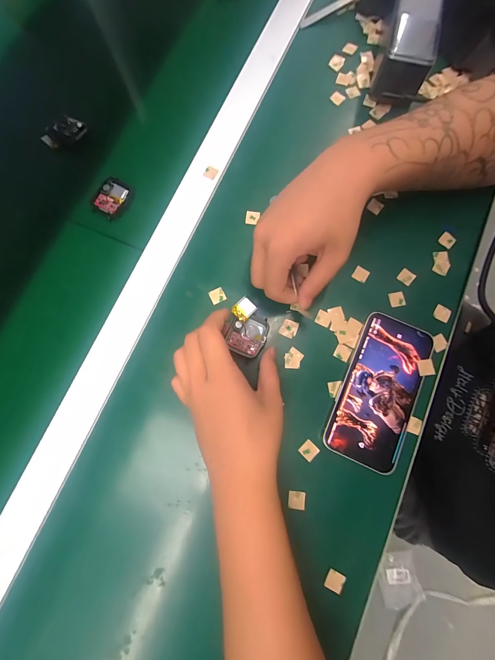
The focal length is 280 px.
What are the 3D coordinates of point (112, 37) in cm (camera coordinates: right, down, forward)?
(-31.2, -67.3, 63.4)

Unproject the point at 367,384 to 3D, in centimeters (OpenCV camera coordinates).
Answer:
(11.8, 5.4, 27.2)

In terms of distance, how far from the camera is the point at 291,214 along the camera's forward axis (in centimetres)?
22.4

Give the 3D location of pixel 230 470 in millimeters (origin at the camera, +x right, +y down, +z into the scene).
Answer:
(-13, 109, 213)

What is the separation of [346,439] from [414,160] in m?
0.25

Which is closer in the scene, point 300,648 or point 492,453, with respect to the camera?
point 300,648

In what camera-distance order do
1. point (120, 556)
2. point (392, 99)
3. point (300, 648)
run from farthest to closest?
point (120, 556), point (392, 99), point (300, 648)

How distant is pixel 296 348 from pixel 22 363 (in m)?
0.59

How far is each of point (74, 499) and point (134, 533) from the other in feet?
0.48

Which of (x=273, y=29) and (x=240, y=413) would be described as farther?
(x=273, y=29)

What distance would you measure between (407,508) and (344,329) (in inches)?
11.81

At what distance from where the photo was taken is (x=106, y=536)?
1.855 ft

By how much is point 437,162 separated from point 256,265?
180 mm

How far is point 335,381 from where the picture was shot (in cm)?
28.1

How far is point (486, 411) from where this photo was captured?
0.920 ft

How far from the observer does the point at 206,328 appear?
0.757ft

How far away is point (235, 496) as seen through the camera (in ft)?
0.68

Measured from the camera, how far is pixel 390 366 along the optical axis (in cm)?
27.6

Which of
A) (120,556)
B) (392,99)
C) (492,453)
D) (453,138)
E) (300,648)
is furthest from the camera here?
(120,556)

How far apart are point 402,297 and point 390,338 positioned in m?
0.05

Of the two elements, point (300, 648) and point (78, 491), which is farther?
point (78, 491)

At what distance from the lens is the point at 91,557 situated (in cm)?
52.9

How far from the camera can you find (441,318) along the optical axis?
0.966 feet
